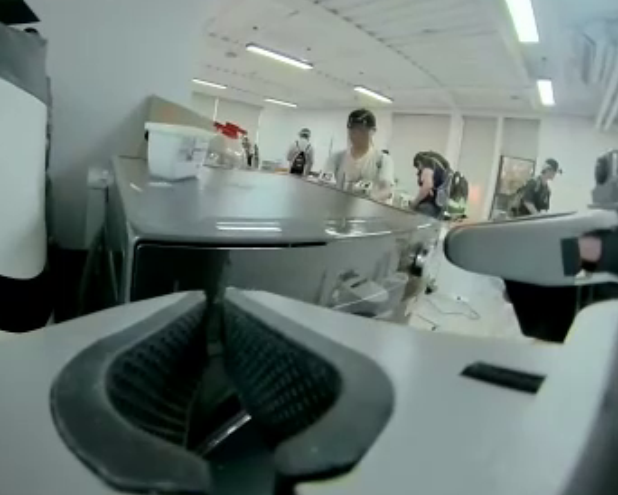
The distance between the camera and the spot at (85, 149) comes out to 102.3 centimeters.
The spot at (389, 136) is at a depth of 604.7 centimeters.
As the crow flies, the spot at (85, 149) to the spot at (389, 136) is 619.3 centimeters.
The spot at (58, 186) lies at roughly 99.7 centimeters from the camera.
